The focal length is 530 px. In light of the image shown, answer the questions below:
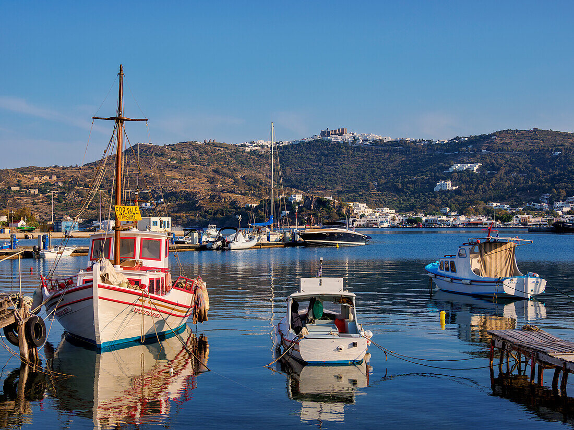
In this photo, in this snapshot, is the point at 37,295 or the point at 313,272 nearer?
the point at 37,295

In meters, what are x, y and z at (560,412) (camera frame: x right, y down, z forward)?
(7.13, 5.15, 13.82)

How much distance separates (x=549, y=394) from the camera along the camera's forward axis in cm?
1519

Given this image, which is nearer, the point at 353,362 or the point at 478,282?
the point at 353,362

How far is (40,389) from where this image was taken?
632 inches

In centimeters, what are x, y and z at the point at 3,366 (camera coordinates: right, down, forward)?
(-995, 532, 1862)

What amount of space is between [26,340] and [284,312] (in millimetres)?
13786

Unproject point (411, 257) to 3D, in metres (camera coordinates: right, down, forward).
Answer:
(16.84, 5.79, 71.69)

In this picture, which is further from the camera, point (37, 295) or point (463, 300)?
point (463, 300)

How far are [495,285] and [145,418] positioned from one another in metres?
26.6

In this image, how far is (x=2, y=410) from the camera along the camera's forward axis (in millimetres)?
14180

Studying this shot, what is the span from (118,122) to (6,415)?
14020mm

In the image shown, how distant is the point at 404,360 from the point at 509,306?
52.3ft

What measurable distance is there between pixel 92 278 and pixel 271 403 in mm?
8395

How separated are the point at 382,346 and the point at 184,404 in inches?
380

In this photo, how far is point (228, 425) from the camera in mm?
13078

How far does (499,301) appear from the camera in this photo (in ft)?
112

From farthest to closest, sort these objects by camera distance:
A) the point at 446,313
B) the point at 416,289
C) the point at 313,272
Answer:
the point at 313,272, the point at 416,289, the point at 446,313

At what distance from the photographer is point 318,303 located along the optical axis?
1980 cm

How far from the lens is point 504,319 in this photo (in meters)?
27.8

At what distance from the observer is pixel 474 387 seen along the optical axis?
635 inches

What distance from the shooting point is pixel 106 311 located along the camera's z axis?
62.5 ft

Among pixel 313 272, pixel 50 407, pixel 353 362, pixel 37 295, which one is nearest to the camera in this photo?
pixel 50 407
